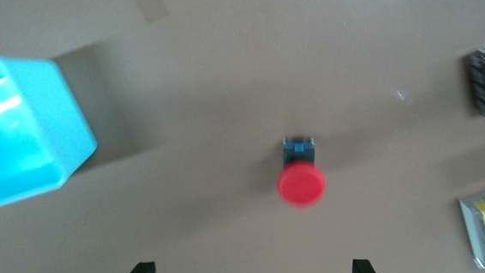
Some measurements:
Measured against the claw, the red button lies right.
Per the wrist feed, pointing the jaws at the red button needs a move up.
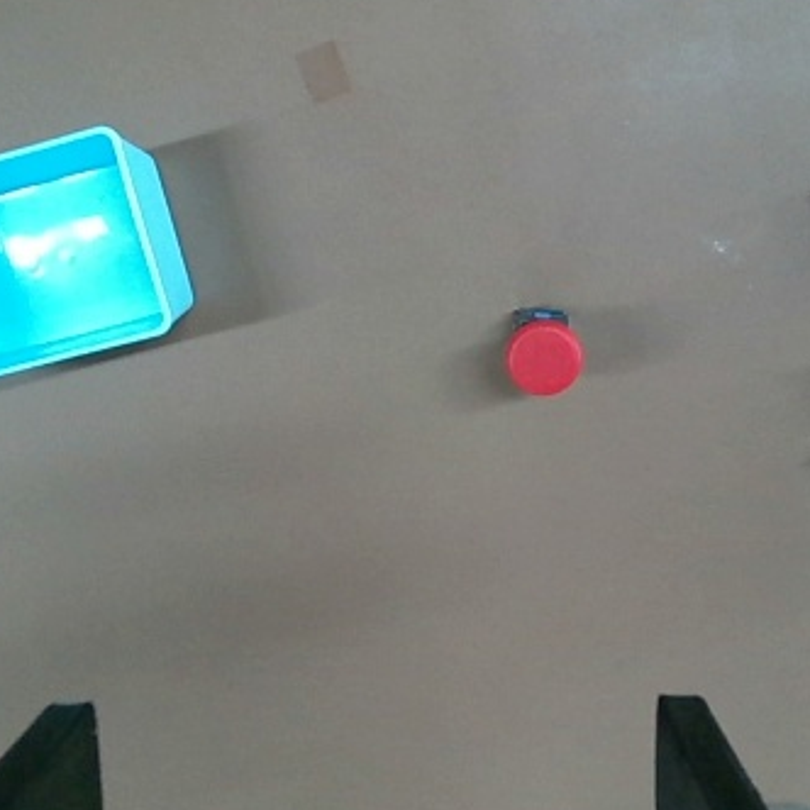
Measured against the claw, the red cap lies right.
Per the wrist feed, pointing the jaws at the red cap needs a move up.
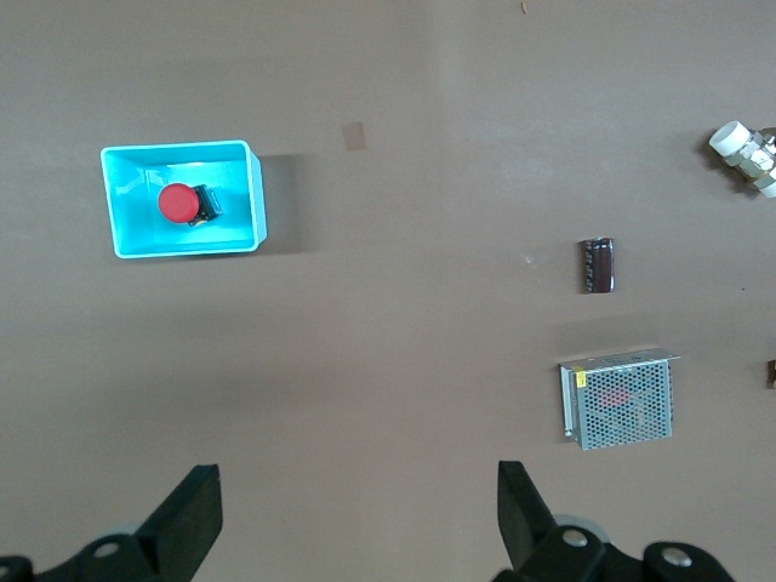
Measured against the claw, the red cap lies left.
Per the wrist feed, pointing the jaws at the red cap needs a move up.
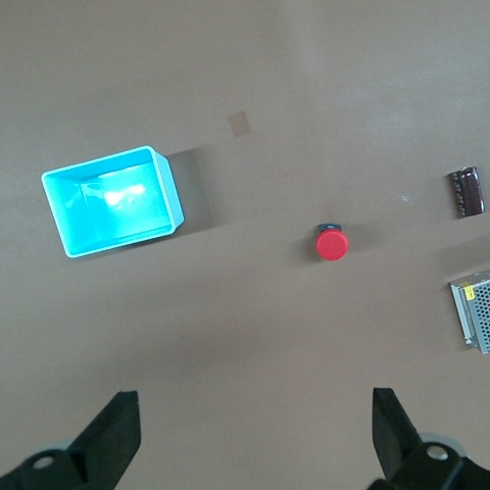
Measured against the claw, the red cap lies right.
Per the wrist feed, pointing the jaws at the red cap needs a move up.
